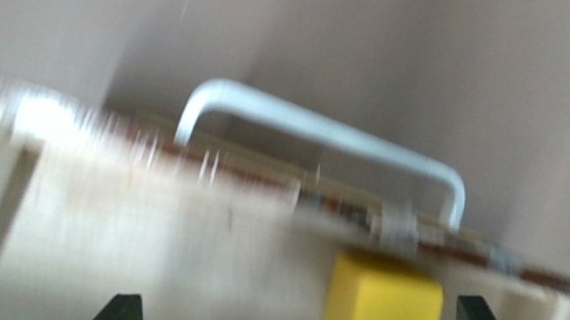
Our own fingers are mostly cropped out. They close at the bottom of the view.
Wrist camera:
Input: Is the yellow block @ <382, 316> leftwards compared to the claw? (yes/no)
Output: no
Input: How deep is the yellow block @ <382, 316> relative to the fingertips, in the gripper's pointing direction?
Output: 11.6 cm
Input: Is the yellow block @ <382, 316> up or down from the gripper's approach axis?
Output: down
